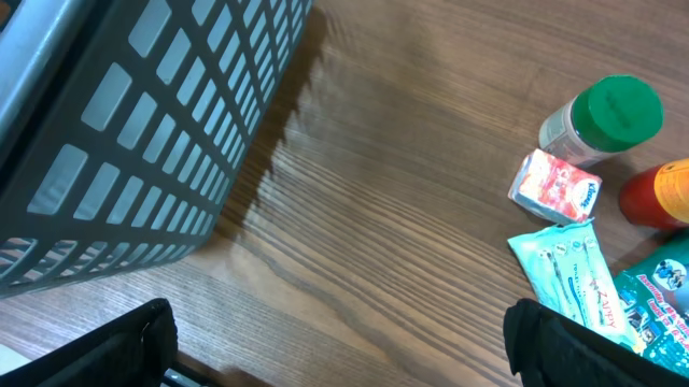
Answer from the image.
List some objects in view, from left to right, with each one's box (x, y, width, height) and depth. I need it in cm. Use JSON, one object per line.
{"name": "gray plastic basket", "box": [0, 0, 311, 297], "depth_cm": 15.8}
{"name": "teal snack bag", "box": [508, 220, 126, 126], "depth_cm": 32.4}
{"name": "green lid bottle", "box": [539, 75, 125, 92], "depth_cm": 30.1}
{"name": "teal snack bag", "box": [614, 231, 75, 146], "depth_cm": 33.0}
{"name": "red bottle", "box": [620, 159, 69, 70], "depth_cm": 32.0}

